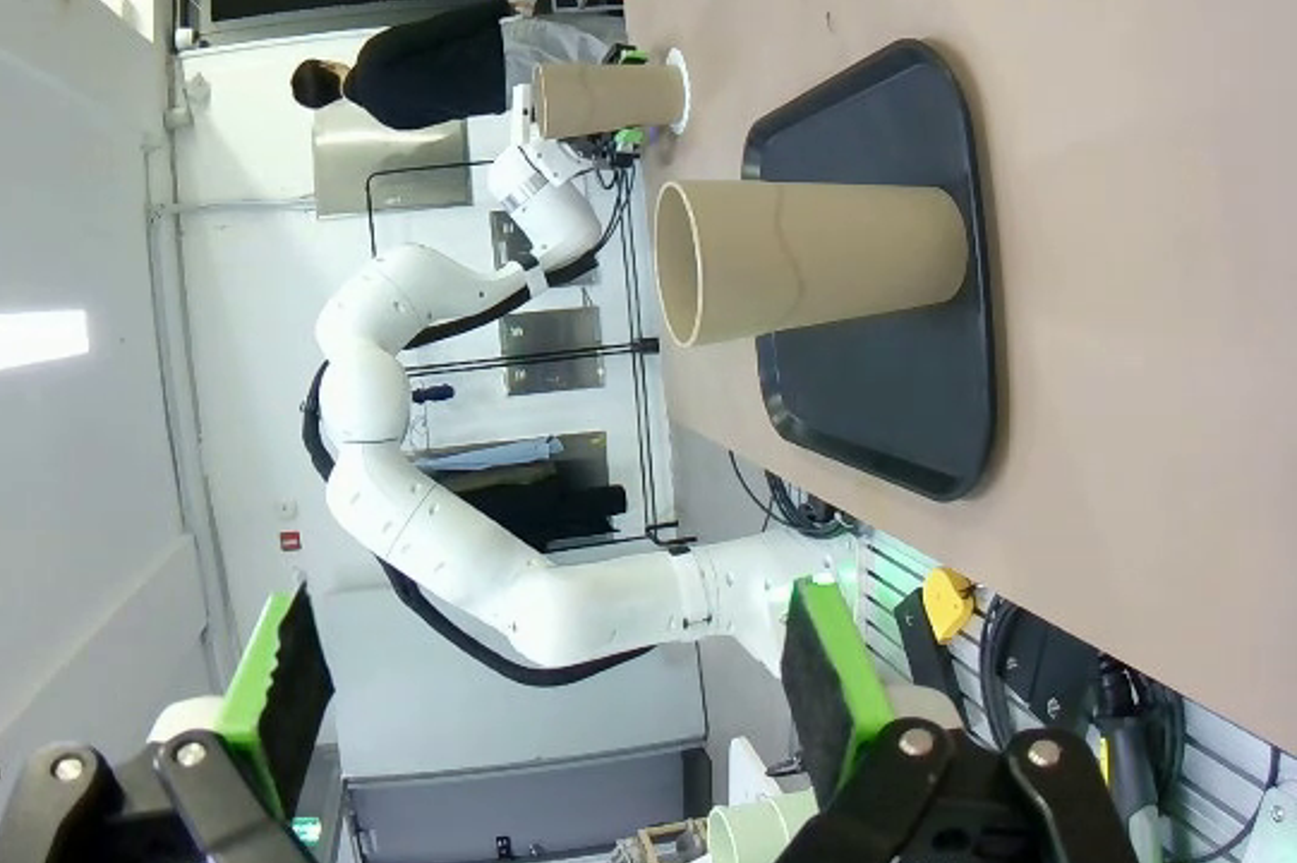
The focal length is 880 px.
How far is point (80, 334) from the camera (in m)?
3.304
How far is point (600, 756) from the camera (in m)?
4.469
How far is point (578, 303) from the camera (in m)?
4.360
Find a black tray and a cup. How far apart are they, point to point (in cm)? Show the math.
Black tray: at (890, 396), depth ≈ 53.4 cm
Cup: at (756, 255), depth ≈ 40.5 cm
Offset across the image ≈ 14.5 cm
Depth offset = 53.4 - 40.5 = 12.9 cm
Total distance = sqrt(offset across the image^2 + depth offset^2) = sqrt(14.5^2 + 12.9^2) = 19.4 cm
